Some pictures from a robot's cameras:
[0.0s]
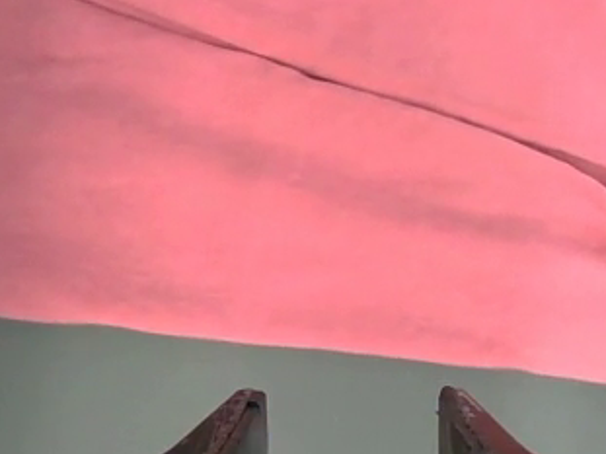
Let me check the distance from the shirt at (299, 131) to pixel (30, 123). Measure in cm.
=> 8.9 cm
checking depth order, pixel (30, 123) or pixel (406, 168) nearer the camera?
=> Pixel (30, 123), I think.
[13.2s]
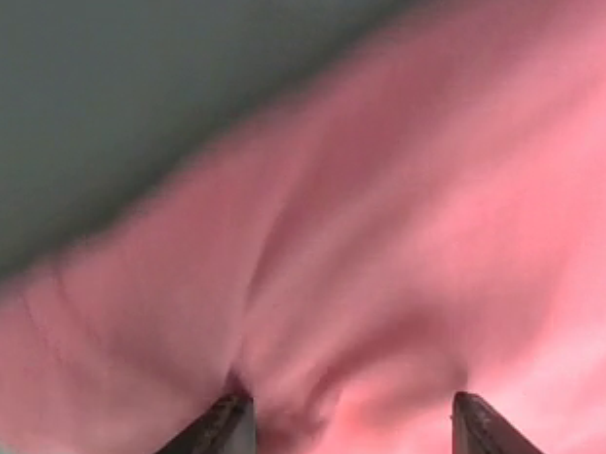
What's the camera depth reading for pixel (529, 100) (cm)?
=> Roughly 11.6 cm.
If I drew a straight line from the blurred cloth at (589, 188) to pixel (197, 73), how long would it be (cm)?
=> I'd say 6.7 cm.
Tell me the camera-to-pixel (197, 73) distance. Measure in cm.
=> Approximately 10.9 cm.
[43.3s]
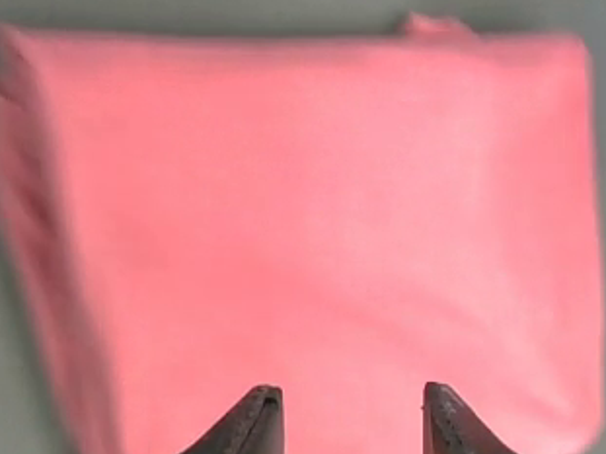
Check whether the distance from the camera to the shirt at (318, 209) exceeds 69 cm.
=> no
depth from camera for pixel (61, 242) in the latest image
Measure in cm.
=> Roughly 22.2 cm.
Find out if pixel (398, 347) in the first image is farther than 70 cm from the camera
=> no
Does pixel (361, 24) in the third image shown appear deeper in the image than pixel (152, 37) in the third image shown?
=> yes
